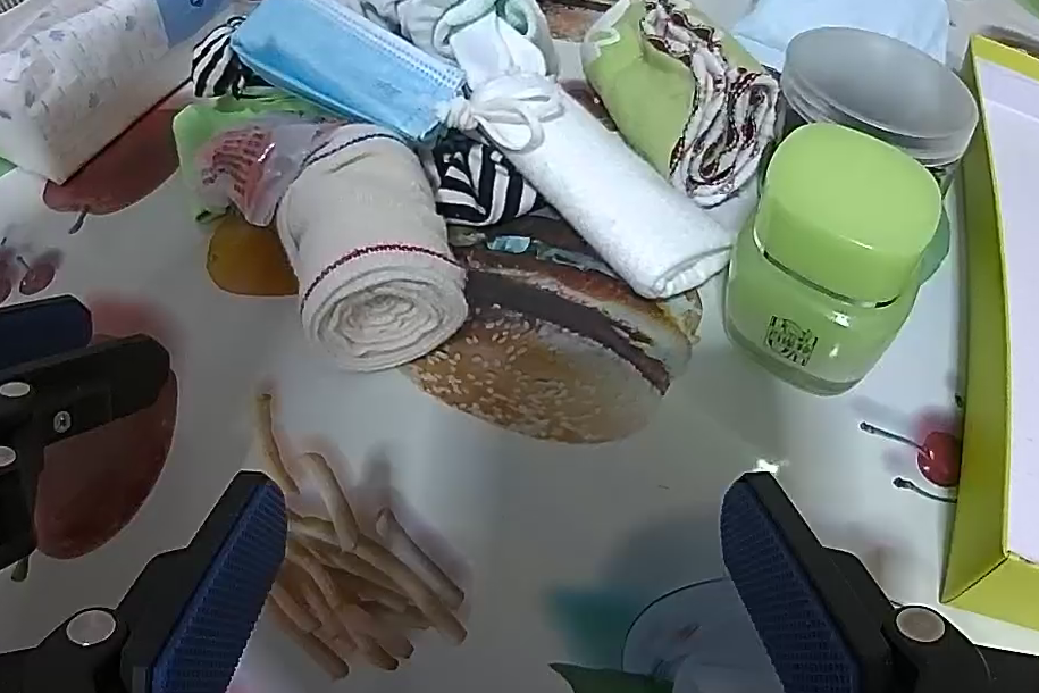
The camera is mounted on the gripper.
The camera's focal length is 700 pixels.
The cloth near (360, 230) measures 43 millimeters across.
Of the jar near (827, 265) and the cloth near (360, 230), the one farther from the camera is the cloth.
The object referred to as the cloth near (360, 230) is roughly 70 millimeters long.
